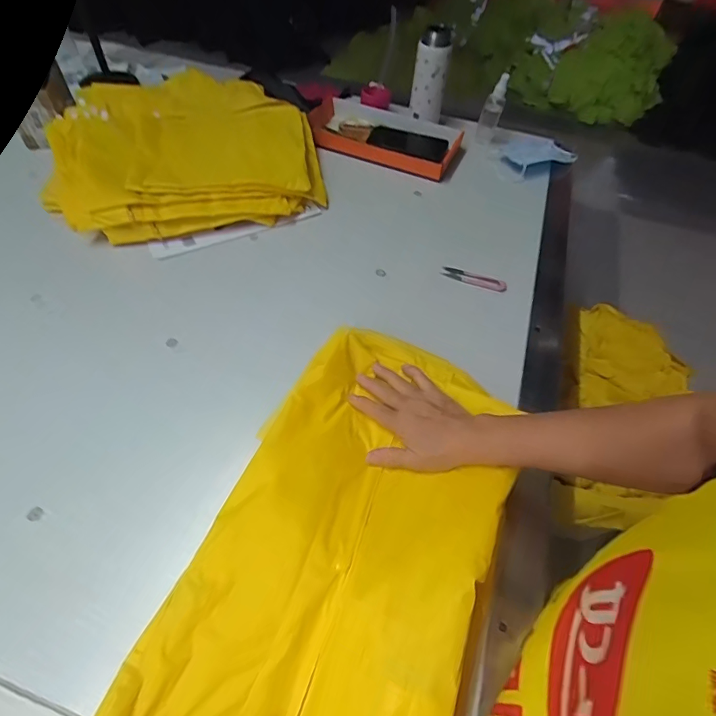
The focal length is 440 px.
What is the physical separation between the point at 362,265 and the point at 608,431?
0.443 m

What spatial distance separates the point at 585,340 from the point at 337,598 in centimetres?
112.1

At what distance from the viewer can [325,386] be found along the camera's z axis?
1.664 ft

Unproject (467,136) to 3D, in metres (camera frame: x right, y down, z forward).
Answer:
(0.236, -0.477, 0.945)

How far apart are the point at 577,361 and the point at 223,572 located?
116.4 centimetres

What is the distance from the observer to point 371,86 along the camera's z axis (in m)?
0.982

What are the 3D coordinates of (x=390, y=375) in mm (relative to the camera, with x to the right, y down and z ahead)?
(39, 21, 531)

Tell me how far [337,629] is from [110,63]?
1.298m

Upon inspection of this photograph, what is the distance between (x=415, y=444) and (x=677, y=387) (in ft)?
3.375

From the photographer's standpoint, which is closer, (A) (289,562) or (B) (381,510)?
(A) (289,562)

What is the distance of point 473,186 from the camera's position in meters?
0.907

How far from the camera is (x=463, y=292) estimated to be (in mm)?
699

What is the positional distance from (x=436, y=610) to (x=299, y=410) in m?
0.231

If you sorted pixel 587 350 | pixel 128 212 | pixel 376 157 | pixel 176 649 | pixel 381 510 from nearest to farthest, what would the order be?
pixel 176 649 < pixel 381 510 < pixel 128 212 < pixel 376 157 < pixel 587 350

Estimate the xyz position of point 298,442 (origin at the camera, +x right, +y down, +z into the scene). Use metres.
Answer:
(-0.062, 0.089, 0.458)

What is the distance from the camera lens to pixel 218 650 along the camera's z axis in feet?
1.149

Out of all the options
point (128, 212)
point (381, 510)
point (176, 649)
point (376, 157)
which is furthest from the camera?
point (376, 157)

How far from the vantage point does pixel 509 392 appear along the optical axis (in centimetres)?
77.0

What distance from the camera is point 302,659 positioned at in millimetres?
354

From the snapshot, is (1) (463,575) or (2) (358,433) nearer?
(1) (463,575)

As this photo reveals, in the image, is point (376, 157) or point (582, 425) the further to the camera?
point (376, 157)

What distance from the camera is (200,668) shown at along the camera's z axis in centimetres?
34.2

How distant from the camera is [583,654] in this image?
23.3cm
